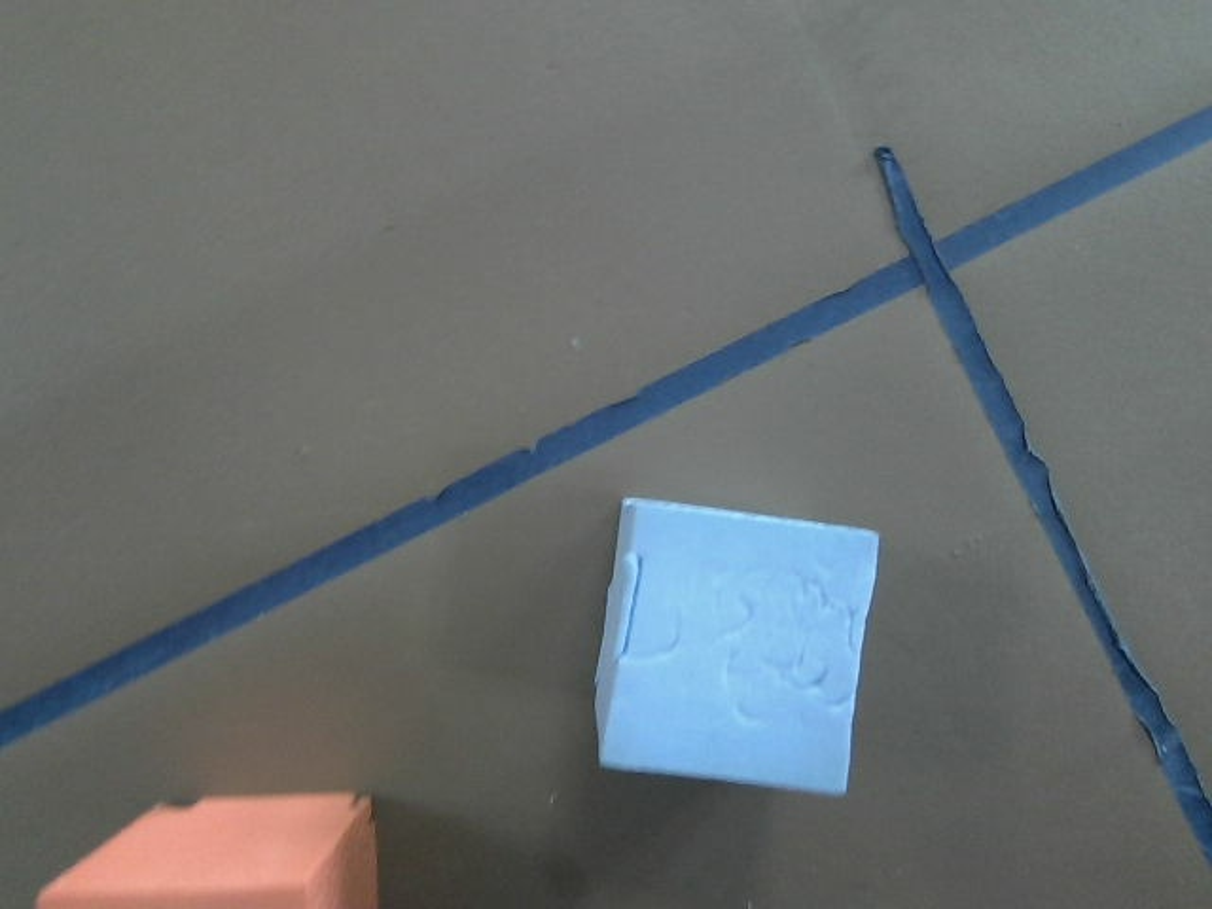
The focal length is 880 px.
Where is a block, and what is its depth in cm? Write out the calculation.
Location: (733, 610)
Edge pixels: (715, 776), (750, 515)
Size in the image = √((750 - 715)² + (776 - 515)²) = 263 px
True size ≈ 6.1 cm
Distance from the camera = focal length × true size / size in the image = 880 × 6.1 / 263 = 20.4 cm
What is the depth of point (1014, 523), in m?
0.268
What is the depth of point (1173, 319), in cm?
27.1
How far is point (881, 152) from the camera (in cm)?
26.9
